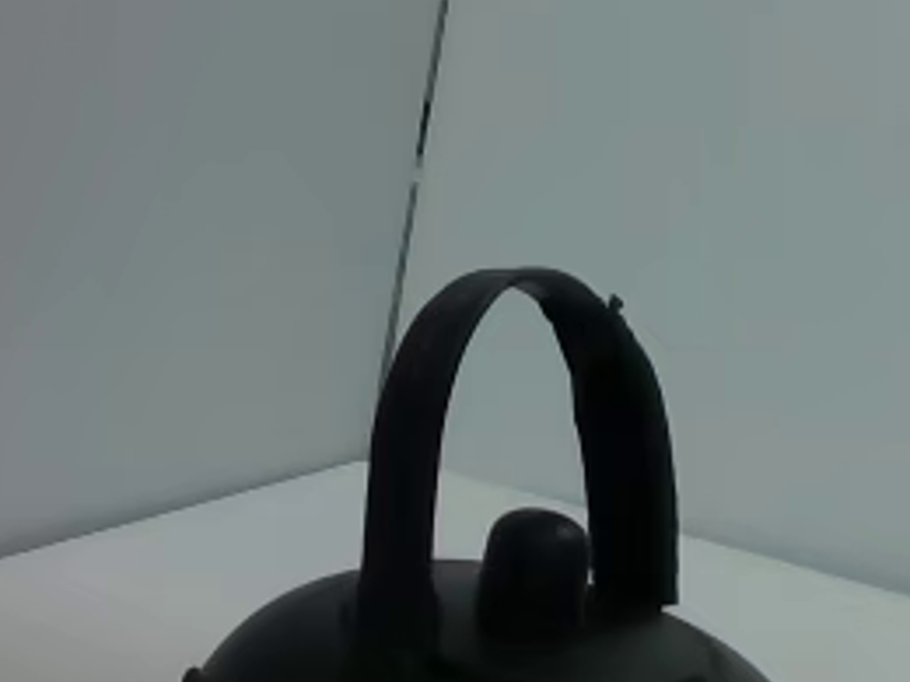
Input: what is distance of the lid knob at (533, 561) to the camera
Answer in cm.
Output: It's roughly 40.6 centimeters from the lens.
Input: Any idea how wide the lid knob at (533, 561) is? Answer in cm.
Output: 2.1 centimeters, roughly.
